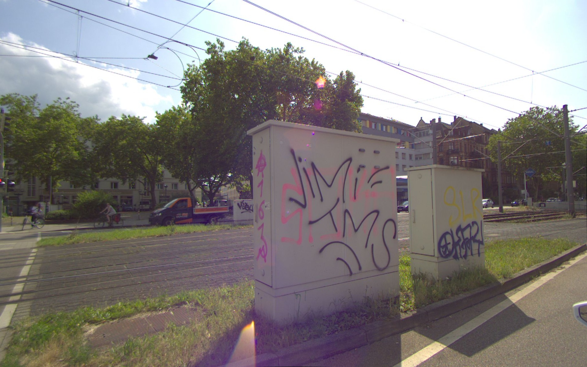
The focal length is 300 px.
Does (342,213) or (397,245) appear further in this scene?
(397,245)

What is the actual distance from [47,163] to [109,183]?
90.0 ft

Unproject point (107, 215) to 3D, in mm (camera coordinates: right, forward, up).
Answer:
(-12950, 20688, -1980)

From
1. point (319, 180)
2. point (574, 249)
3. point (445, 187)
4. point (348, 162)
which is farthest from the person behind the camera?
point (574, 249)

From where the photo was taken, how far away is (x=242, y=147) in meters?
32.0

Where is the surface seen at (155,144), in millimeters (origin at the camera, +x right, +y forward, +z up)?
(-26412, 56617, 7414)

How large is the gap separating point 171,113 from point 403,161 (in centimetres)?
5294

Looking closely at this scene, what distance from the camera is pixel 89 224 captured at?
20453 mm

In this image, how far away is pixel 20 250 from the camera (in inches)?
356

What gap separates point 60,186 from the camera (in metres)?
64.9

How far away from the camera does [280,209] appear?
10.6 ft

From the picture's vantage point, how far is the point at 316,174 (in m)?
3.46

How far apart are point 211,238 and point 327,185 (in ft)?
27.2

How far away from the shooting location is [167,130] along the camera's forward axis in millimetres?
52459

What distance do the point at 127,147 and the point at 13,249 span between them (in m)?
45.7

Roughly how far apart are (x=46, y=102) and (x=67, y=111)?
4.20 m

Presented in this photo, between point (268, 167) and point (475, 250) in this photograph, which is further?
point (475, 250)

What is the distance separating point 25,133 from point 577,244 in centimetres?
5543

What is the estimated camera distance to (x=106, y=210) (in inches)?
995

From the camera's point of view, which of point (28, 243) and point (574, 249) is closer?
point (574, 249)

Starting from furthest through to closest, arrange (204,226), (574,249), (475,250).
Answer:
(204,226) > (574,249) > (475,250)

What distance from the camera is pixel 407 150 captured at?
2956 inches

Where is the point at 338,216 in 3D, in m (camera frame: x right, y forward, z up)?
(0.52, 3.65, -0.37)
